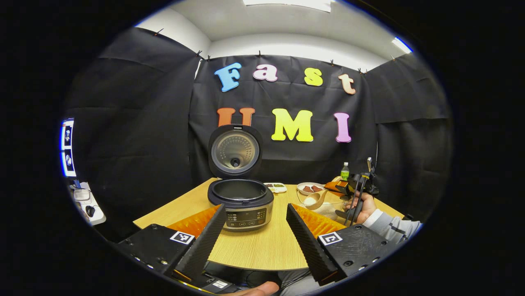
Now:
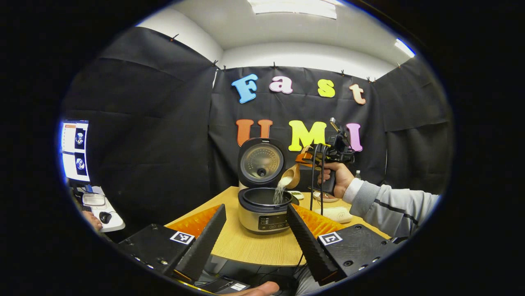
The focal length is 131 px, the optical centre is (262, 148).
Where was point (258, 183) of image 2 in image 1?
[231, 174]
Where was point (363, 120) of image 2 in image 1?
[352, 110]
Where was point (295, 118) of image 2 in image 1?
[279, 106]
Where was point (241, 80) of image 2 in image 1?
[224, 69]
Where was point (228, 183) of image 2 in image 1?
[209, 175]
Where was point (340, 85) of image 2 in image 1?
[328, 74]
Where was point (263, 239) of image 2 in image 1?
[235, 236]
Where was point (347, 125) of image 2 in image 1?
[334, 114]
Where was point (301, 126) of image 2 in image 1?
[285, 115]
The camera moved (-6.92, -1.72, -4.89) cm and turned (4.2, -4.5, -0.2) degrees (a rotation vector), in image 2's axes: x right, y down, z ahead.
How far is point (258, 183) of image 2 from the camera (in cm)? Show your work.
Same point in image 1: (231, 174)
Lens distortion: too large to triangulate
Estimated depth: about 57.6 cm
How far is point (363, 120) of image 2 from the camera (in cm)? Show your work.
Same point in image 1: (352, 110)
Lens distortion: too large to triangulate
Estimated depth: about 98.3 cm
